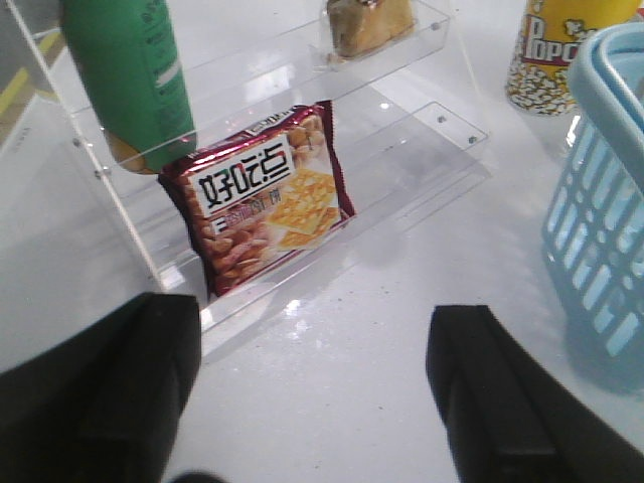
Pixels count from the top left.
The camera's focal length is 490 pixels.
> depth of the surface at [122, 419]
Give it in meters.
~0.075 m.
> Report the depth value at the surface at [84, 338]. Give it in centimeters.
~8.9 cm.
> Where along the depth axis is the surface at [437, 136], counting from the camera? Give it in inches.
~21.8 in.
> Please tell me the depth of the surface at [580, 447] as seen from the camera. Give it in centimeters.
~6.9 cm.
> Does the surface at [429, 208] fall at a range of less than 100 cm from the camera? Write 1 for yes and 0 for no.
1
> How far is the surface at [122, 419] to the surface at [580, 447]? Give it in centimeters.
~6.6 cm.
